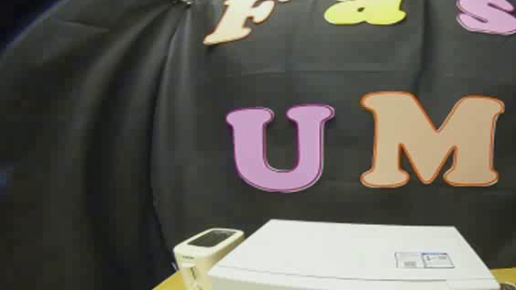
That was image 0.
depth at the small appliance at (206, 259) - 56.7cm.
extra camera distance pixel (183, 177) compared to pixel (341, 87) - 21.4cm.
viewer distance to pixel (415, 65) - 59.8cm.
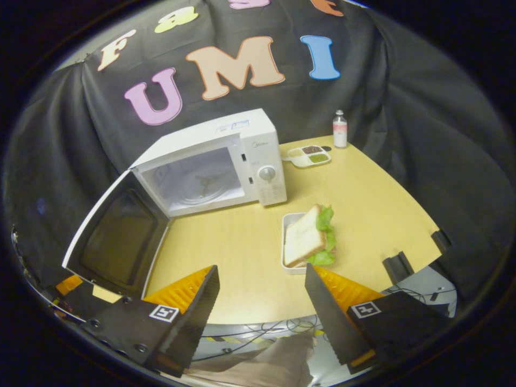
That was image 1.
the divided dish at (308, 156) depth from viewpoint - 65.8cm.
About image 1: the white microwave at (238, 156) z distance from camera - 41.7cm.
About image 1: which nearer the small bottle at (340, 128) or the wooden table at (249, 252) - The wooden table.
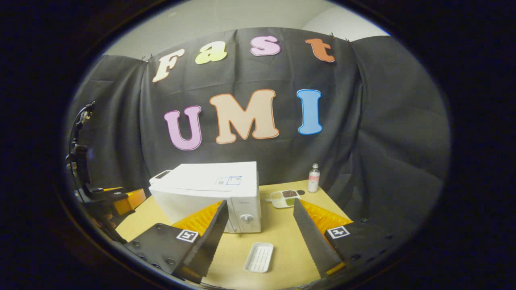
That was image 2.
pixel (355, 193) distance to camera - 74.6cm.
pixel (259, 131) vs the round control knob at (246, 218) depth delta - 34.6cm.
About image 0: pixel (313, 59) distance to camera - 71.4cm.
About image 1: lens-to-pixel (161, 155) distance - 40.5cm.
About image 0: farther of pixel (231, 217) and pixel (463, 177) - Pixel (231, 217).
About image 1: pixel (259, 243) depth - 41.9cm.
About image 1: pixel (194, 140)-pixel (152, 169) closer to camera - Pixel (194, 140).
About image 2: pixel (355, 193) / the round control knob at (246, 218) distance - 89.8cm.
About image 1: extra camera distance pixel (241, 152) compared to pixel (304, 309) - 15.2cm.
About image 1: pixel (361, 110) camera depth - 67.3cm.
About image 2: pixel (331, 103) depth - 66.1cm.
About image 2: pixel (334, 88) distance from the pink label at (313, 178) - 64.1cm.
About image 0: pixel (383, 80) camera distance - 63.5cm.
